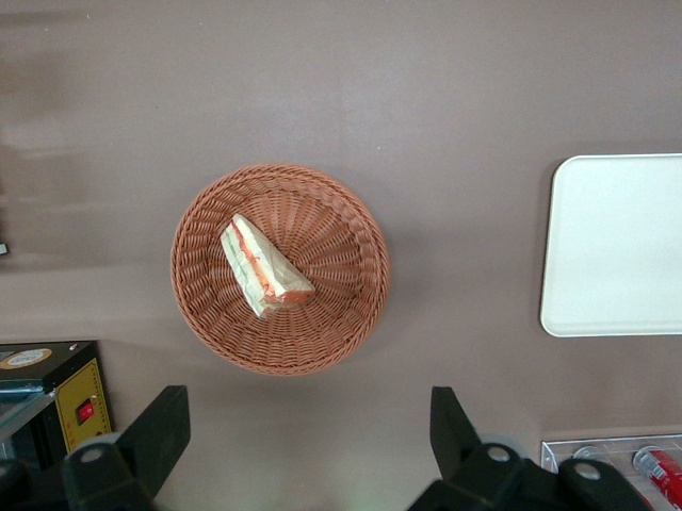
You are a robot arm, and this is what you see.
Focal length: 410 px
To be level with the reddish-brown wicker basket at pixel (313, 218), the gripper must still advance 16.6 inches.
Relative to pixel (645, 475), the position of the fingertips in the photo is higher.
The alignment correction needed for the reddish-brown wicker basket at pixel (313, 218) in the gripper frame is 1.1 inches to the left and 1.6 inches up.
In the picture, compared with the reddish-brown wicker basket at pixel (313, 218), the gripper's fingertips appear lower.
